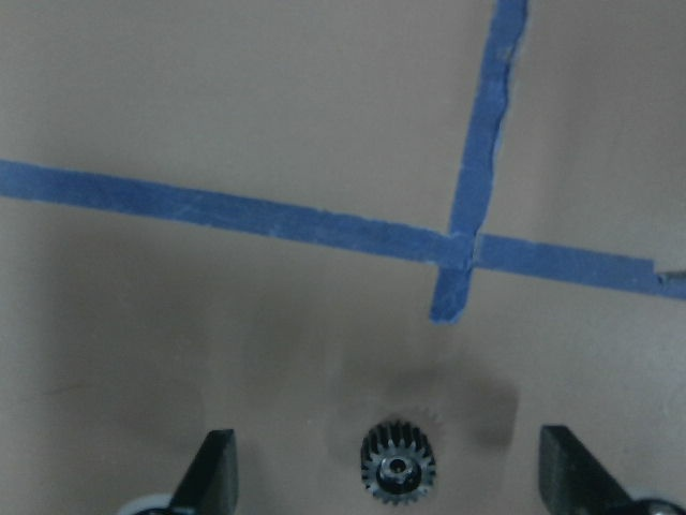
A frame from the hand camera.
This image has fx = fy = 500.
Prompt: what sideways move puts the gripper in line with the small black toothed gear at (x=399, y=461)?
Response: right: 0.4 centimetres

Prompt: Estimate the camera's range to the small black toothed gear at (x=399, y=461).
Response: approximately 14.7 centimetres

